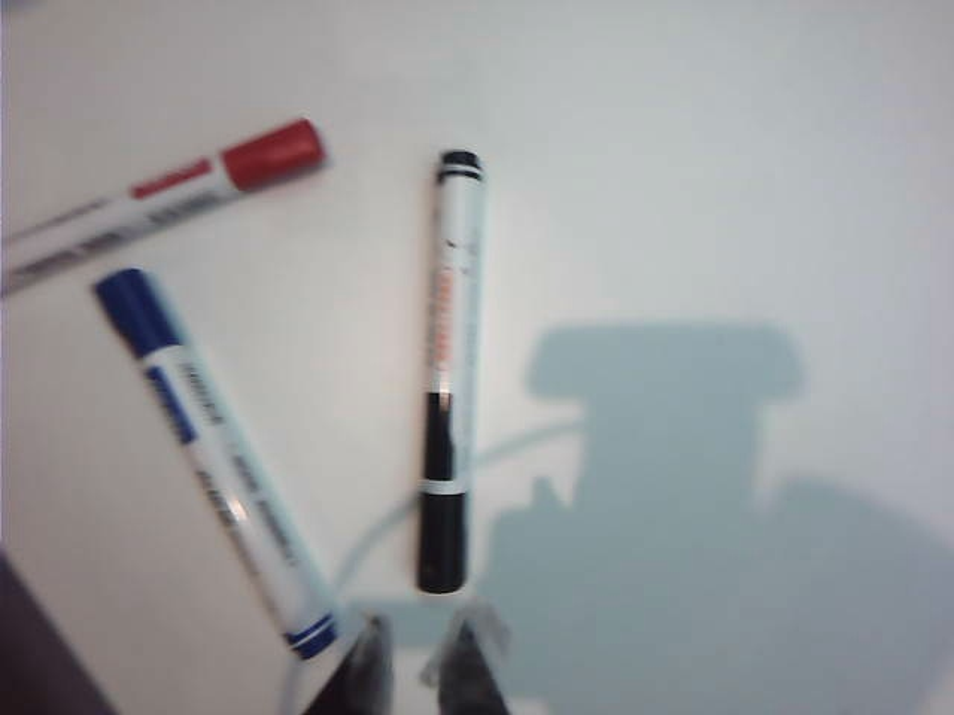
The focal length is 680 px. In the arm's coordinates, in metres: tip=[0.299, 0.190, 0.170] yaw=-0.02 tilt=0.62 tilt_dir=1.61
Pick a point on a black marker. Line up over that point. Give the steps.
Black marker: pixel (441, 551)
Going straight down, the gripper lands at: (479, 494)
Gap right in the picture ≈ -0.010 m
Gap up in the picture ≈ -0.016 m
Picture right, in the arm's axes = (cos(yaw), sin(yaw)) = (cos(-0.02), sin(-0.02)) = (1.000, -0.020)
Picture up, in the arm's axes = (-sin(yaw), cos(yaw)) = (0.020, 1.000)
Move = gap right × picture right + gap up × picture up = -0.010 × (1.000, -0.020) + (-0.016) × (0.020, 1.000) = (-0.010, -0.016) m
Goal = tip + move = (0.299, 0.190) + (-0.010, -0.016) = (0.289, 0.174) m
Distance to move = √((-0.010)² + (-0.016)²) = 0.019 m
Lined up to begin with (within 0.02 m)? 0.019 < 0.02, so yes
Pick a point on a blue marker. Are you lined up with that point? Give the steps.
Blue marker: pixel (236, 487)
Going straight down, the gripper lands at: (479, 494)
Gap right in the picture ≈ -0.078 m
Gap up in the picture ≈ 0.001 m
Picture right, in the arm's axes = (cos(yaw), sin(yaw)) = (cos(-0.02), sin(-0.02)) = (1.000, -0.020)
Picture up, in the arm's axes = (-sin(yaw), cos(yaw)) = (0.020, 1.000)
Move = gap right × picture right + gap up × picture up = -0.078 × (1.000, -0.020) + 0.001 × (0.020, 1.000) = (-0.078, 0.003) m
Goal = tip + move = (0.299, 0.190) + (-0.078, 0.003) = (0.221, 0.193) m
Distance to move = √((-0.078)² + 0.003²) = 0.078 m
Lined up (within 0.02 m)? 0.078 ≥ 0.02, so no
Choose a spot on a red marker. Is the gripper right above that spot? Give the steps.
Red marker: pixel (249, 164)
Going straight down, the gripper lands at: (479, 494)
Gap right in the picture ≈ -0.078 m
Gap up in the picture ≈ 0.108 m
Picture right, in the arm's axes = (cos(yaw), sin(yaw)) = (cos(-0.02), sin(-0.02)) = (1.000, -0.020)
Picture up, in the arm's axes = (-sin(yaw), cos(yaw)) = (0.020, 1.000)
Move = gap right × picture right + gap up × picture up = -0.078 × (1.000, -0.020) + 0.108 × (0.020, 1.000) = (-0.076, 0.110) m
Goal = tip + move = (0.299, 0.190) + (-0.076, 0.110) = (0.223, 0.300) m
Distance to move = √((-0.076)² + 0.110²) = 0.134 m
Lined up (within 0.02 m)? 0.134 ≥ 0.02, so no
